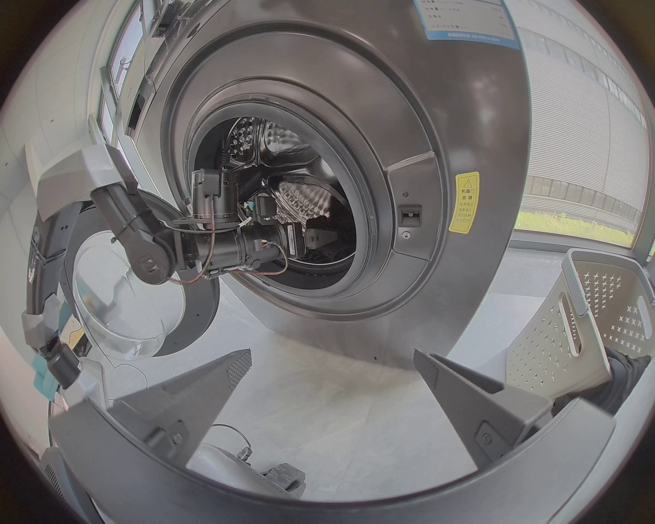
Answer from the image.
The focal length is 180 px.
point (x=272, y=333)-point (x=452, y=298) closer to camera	point (x=452, y=298)
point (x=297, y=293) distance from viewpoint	34.4 centimetres
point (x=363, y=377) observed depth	45.3 centimetres
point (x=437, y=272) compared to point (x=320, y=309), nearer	point (x=437, y=272)
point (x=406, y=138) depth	10.7 centimetres
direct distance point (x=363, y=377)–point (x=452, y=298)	39.3 centimetres
